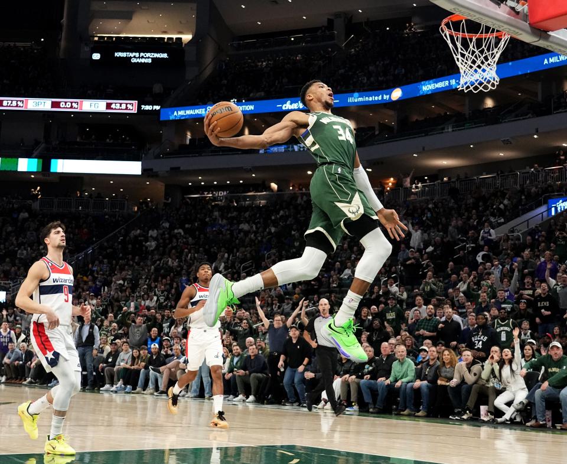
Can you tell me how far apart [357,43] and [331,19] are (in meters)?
2.35

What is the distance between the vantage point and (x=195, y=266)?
2664 cm

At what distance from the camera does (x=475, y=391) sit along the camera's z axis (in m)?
11.7

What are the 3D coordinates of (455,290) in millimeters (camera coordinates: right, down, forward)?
(3916, 1323, 16094)

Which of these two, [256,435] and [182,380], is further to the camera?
[182,380]

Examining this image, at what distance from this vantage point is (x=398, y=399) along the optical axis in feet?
43.8

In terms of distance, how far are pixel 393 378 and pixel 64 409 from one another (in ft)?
25.1

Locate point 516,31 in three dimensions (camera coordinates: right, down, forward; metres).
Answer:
(2.16, -1.86, 6.55)

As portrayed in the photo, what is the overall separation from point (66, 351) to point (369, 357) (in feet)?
25.2

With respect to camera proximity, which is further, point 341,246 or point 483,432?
point 341,246

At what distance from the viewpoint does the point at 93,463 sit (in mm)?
5434

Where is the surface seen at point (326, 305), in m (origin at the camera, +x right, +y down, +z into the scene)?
(0.72, 1.23, 11.86)

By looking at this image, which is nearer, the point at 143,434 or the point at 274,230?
the point at 143,434

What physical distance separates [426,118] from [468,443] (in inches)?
1105

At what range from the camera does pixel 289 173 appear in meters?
38.4

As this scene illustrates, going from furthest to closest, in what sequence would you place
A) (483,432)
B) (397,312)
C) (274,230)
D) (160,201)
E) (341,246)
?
(160,201) > (274,230) > (341,246) > (397,312) > (483,432)

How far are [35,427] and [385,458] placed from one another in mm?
3310

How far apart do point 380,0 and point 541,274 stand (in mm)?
27265

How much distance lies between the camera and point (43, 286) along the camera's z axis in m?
6.50

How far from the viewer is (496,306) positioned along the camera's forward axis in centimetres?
1401

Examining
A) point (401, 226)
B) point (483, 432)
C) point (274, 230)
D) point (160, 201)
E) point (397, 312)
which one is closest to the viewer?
point (401, 226)

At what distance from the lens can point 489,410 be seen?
458 inches

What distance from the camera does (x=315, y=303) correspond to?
19.1 m
